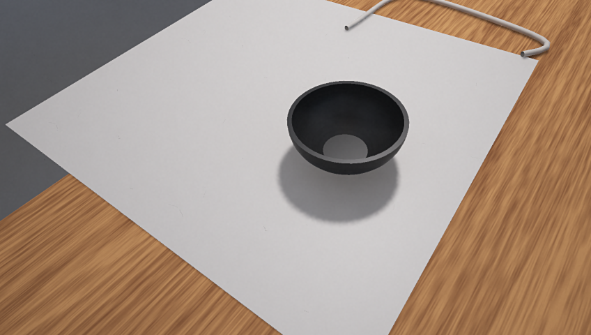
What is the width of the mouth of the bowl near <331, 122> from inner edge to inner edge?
around 8 cm
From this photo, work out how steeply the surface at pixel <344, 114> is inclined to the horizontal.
around 46°
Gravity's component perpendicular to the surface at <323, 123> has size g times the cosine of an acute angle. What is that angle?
around 42°
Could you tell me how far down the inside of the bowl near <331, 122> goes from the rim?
around 4 cm
